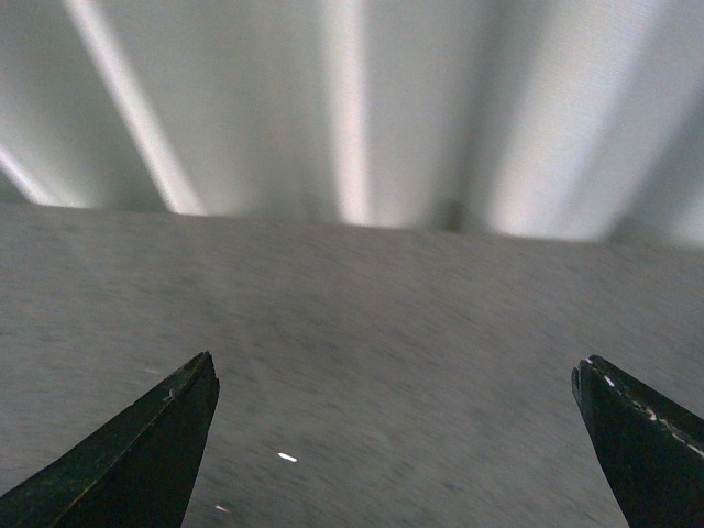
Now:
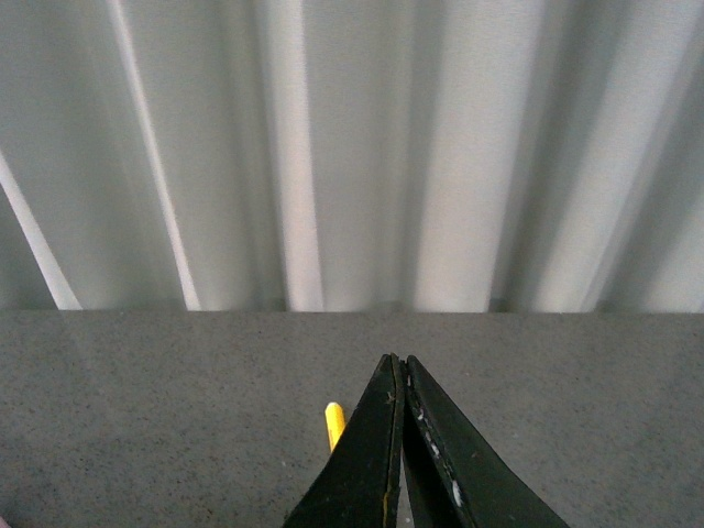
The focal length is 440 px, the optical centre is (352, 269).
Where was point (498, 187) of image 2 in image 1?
out of view
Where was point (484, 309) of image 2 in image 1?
out of view
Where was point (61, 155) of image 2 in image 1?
out of view
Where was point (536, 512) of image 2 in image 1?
on the gripper
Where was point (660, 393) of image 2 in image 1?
out of view
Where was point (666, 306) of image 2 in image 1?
out of view
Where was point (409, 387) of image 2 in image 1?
on the gripper
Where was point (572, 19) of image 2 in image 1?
out of view
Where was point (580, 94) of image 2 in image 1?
out of view
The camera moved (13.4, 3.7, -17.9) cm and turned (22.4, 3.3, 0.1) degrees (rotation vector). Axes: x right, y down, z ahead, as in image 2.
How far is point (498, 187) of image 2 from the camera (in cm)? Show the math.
Same point in image 1: out of view, so can't triangulate
Depth by eye ≈ 45.3 cm
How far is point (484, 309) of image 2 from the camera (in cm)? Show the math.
Same point in image 1: out of view, so can't triangulate
Depth by eye ≈ 55.8 cm
